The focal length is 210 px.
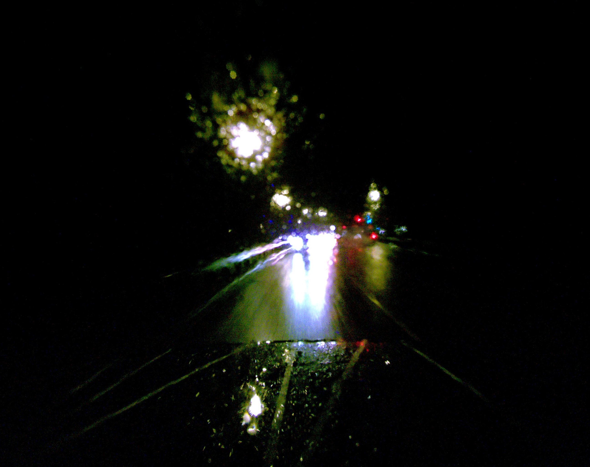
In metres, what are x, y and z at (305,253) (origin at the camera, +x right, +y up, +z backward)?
(0.76, -1.47, -16.98)

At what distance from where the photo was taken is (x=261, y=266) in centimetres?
1045

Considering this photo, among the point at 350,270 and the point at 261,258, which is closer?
the point at 350,270

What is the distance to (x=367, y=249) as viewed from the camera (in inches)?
894

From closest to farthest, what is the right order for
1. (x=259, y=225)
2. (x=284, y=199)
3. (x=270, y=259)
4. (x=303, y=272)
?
1. (x=303, y=272)
2. (x=270, y=259)
3. (x=259, y=225)
4. (x=284, y=199)

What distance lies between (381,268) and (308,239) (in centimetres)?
847

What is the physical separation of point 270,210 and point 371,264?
6333 centimetres

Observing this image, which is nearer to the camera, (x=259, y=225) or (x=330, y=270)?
(x=330, y=270)

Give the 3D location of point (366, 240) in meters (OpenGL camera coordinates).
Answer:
(7.70, -0.55, -22.74)

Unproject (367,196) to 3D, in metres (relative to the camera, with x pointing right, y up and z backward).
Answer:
(19.93, 10.97, -57.51)

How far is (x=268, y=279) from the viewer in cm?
779

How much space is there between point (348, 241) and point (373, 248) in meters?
5.83

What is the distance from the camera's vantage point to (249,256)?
10416mm

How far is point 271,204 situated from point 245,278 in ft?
211

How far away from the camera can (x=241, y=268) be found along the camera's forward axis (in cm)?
970

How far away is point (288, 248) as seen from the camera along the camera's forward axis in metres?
20.5

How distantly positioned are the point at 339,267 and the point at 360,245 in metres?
14.4

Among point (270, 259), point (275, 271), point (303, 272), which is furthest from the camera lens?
point (270, 259)

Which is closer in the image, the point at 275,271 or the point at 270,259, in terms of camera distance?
the point at 275,271

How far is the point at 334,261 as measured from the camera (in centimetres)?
1119

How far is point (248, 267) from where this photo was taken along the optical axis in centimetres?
1021

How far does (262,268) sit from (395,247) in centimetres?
1440

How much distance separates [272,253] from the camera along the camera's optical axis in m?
16.4
